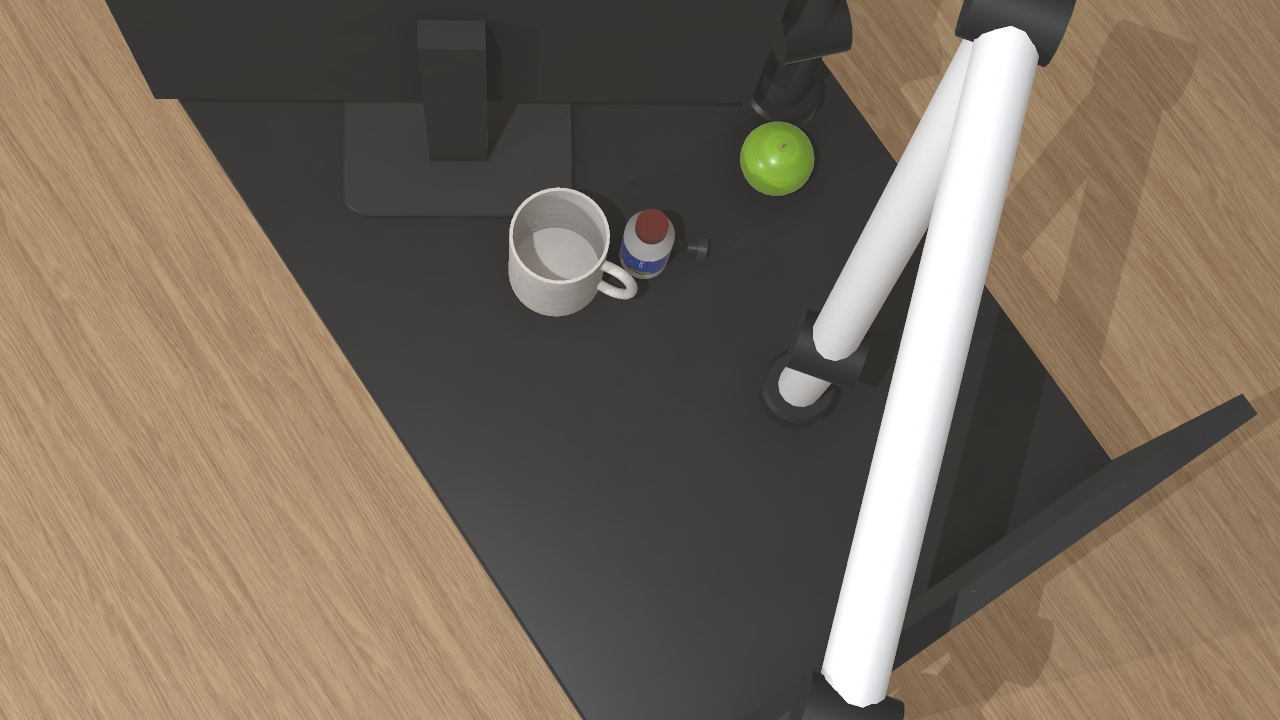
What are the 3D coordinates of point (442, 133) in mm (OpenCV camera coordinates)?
(-181, -207, 1616)

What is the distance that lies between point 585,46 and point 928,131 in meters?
0.400

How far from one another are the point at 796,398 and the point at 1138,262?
1201mm

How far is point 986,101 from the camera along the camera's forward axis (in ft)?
3.522

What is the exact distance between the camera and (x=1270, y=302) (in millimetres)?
2635

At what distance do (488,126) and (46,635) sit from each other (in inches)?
44.20

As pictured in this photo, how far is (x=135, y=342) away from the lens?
248.8 cm

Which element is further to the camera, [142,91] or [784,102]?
[142,91]

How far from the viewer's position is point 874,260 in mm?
1335

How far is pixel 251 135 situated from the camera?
1.691 m

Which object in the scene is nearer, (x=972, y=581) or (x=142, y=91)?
(x=972, y=581)

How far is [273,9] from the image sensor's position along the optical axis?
141.0 centimetres

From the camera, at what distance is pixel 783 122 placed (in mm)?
1684

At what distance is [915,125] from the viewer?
265.6cm

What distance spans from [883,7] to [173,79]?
4.659 feet

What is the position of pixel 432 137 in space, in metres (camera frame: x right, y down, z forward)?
(-0.191, -0.205, 1.626)
